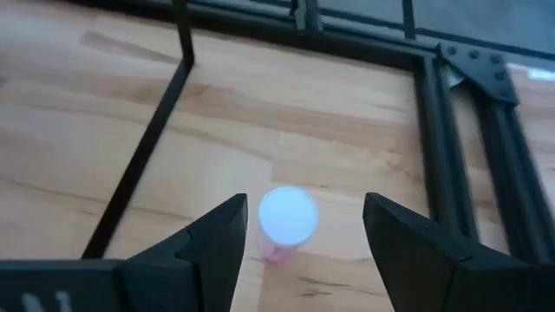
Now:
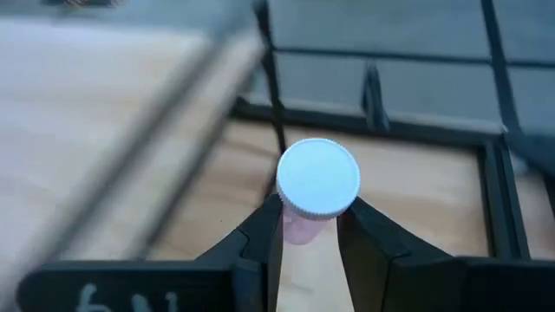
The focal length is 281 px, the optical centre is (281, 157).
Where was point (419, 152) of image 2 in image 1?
[354, 66]
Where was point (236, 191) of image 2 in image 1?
[115, 104]
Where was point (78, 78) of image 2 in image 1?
out of view
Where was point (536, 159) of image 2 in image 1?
[470, 76]
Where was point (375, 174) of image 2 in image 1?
[305, 88]
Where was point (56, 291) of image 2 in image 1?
on the gripper
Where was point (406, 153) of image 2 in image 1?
[340, 66]
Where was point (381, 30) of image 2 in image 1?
out of view
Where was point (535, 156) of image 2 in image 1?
[470, 73]
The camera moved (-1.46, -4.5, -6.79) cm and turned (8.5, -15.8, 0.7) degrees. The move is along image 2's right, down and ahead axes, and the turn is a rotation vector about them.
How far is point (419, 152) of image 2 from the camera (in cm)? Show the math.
Same point in image 1: (354, 66)
Lens distortion: small
With the camera's turn undone = (354, 66) rotated by (-8.5, 15.8, -0.7) degrees = (440, 101)
Parallax in y = 101 - 152 = -51 px
Pixels from centre = 101 - 157 = -56 px
Depth = (focal length * move down - pixels from centre * move ahead) / parallax = (281 * (-4.5) - (-56) * (-6.79)) / (-51) = (-1264.5 - 380.24) / (-51) = -1644.74 / (-51) = 32.2 cm
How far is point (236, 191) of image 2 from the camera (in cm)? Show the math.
Same point in image 1: (115, 104)
Lens distortion: small
With the camera's turn undone = (115, 104) rotated by (-8.5, 15.8, -0.7) degrees = (208, 151)
Parallax in y = 151 - 191 = -40 px
Pixels from centre = 151 - 157 = -6 px
Depth = (focal length * move down - pixels from centre * move ahead) / parallax = (281 * (-4.5) - (-6) * (-6.79)) / (-40) = (-1264.5 - 40.74) / (-40) = -1305.24 / (-40) = 32.6 cm
